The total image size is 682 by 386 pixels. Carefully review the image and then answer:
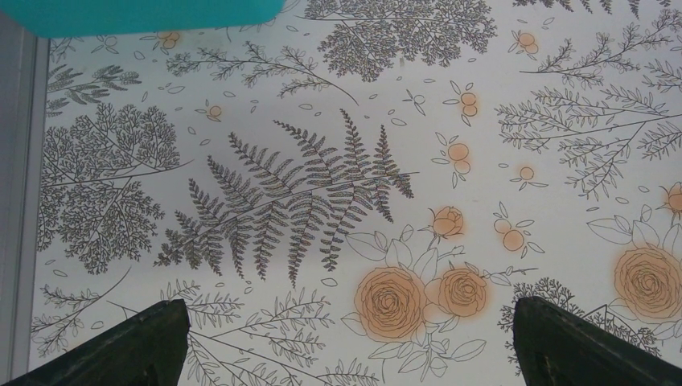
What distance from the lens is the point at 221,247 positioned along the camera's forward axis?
0.664ft

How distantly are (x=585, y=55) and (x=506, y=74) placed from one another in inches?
2.17

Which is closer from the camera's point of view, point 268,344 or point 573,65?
point 268,344

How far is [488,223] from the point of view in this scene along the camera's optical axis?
0.202 metres

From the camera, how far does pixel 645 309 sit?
189mm

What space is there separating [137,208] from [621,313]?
0.283 m

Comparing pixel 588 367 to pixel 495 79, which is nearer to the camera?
pixel 588 367

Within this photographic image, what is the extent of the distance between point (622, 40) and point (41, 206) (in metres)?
0.385

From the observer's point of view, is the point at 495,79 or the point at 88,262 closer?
the point at 88,262

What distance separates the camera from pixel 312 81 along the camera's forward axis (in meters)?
0.226

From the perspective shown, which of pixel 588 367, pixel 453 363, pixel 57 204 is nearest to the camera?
pixel 588 367

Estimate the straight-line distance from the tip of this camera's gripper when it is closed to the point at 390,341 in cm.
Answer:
10.7

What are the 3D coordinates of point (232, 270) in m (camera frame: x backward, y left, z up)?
(-0.199, 0.063, -0.045)

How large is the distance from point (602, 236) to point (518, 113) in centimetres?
8.7

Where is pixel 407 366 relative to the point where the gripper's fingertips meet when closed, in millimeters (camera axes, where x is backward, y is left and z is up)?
(-90, -33, -59)

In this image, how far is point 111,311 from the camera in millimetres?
195

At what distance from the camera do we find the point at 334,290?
195mm

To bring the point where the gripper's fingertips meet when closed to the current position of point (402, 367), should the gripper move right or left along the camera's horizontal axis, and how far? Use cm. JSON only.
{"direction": "right", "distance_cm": 3.0}

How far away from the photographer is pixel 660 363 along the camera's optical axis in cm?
5.9

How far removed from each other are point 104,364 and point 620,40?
12.24 inches

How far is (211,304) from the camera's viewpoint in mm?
195

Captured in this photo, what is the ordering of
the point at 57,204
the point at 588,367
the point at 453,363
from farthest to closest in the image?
the point at 57,204 → the point at 453,363 → the point at 588,367

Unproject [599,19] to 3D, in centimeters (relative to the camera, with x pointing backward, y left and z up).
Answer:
(-23.2, -17.4, 11.6)

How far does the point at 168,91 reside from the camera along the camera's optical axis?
226 mm

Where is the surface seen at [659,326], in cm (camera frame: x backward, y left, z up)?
(-18.7, -17.2, -7.3)

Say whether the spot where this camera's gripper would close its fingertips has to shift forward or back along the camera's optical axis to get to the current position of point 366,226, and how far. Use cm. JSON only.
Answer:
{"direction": "forward", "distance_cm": 10.8}

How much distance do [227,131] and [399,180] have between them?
0.112 meters
